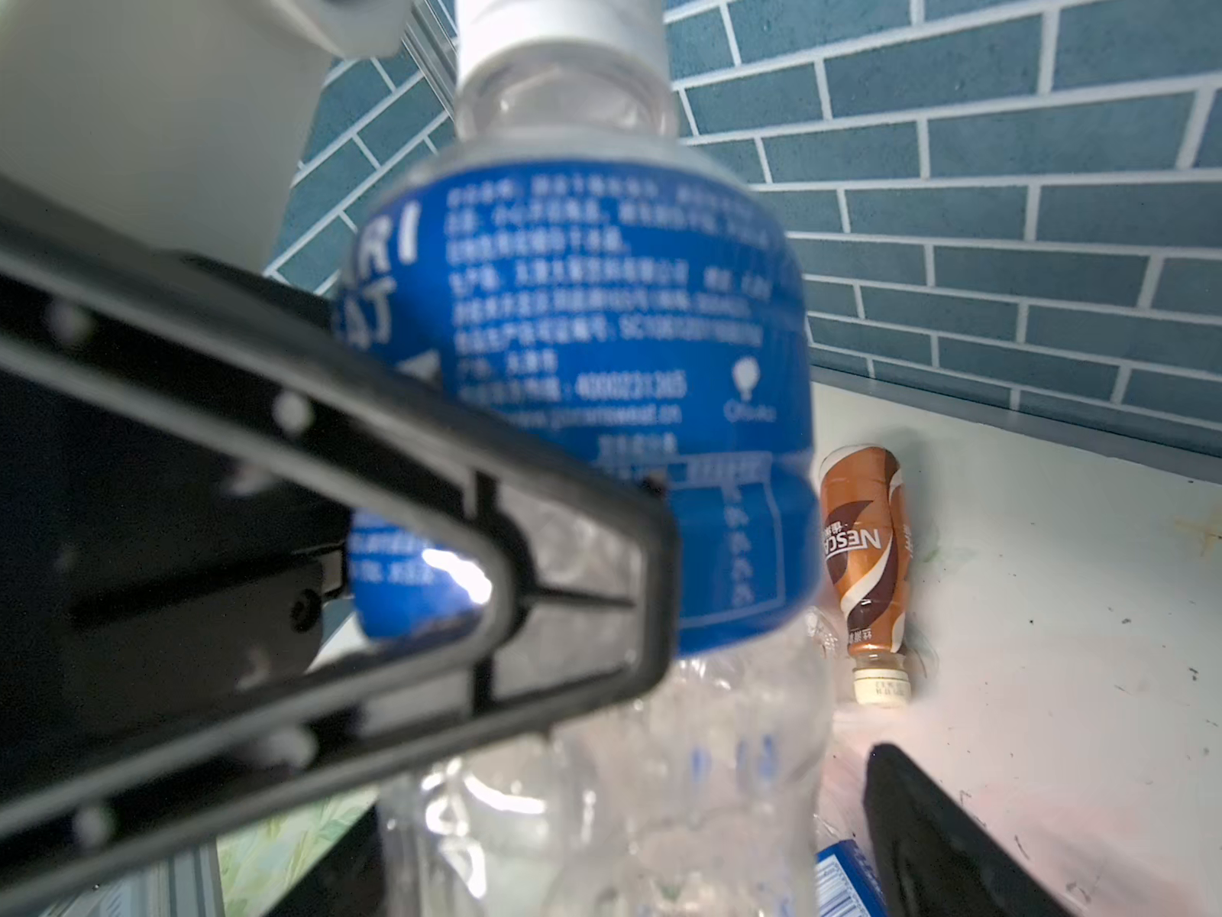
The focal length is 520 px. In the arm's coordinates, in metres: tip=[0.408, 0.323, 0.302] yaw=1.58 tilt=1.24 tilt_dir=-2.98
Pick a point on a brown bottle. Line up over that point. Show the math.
Brown bottle: pixel (863, 504)
Where the gripper would land: (856, 912)
Error right in the picture ≈ 0.068 m
Error up in the picture ≈ 0.201 m
Picture right, in the arm's axes = (cos(yaw), sin(yaw)) = (cos(1.58), sin(1.58)) = (-0.009, 1.000)
Picture up, in the arm's axes = (-sin(yaw), cos(yaw)) = (-1.000, -0.009)
Move = error right * picture right + error up * picture up = 0.068 * (-0.009, 1.000) + 0.201 * (-1.000, -0.009) = (-0.202, 0.066) m
New position = tip + move = (0.408, 0.323) + (-0.202, 0.066) = (0.206, 0.389) m
Length of the move = sqrt((-0.202)^2 + 0.066^2) = 0.213 m
Lined up already (within 0.02 m)? 0.213 >= 0.02, so no
